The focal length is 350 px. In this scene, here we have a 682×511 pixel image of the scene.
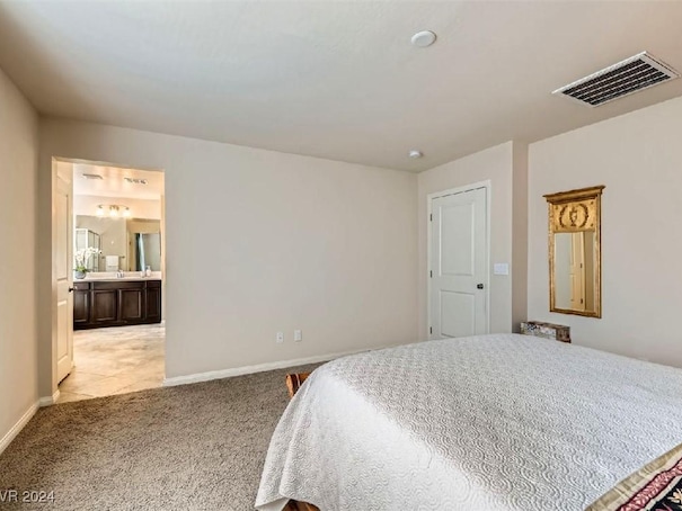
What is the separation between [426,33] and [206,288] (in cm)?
293

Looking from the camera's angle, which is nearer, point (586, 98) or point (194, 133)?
point (586, 98)

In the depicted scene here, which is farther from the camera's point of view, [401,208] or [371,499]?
[401,208]

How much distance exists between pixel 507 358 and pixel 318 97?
214 cm

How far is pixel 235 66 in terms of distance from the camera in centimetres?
218

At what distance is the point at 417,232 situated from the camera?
4.79 metres

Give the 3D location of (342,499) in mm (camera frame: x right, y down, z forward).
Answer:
(5, 825, 1181)

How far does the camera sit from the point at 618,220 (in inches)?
115

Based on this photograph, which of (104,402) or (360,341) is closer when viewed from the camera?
(104,402)

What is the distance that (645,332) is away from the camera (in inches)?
108

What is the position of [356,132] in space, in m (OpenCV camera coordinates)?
(0.15, -1.16, 3.29)

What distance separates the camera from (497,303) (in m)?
3.67

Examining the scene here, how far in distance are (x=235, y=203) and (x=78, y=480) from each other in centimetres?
254

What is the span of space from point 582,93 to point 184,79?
2783 mm

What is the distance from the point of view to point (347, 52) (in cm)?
201

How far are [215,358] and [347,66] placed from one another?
2.96m

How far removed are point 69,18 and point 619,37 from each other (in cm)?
287

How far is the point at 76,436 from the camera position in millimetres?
2411

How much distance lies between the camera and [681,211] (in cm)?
255

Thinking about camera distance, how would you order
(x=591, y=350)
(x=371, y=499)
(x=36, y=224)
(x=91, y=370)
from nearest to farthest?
(x=371, y=499)
(x=591, y=350)
(x=36, y=224)
(x=91, y=370)

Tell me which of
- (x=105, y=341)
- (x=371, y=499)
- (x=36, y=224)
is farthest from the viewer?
(x=105, y=341)

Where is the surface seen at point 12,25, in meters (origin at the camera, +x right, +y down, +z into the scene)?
(-1.68, -1.18, 1.82)

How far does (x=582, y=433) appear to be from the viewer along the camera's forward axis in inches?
39.8
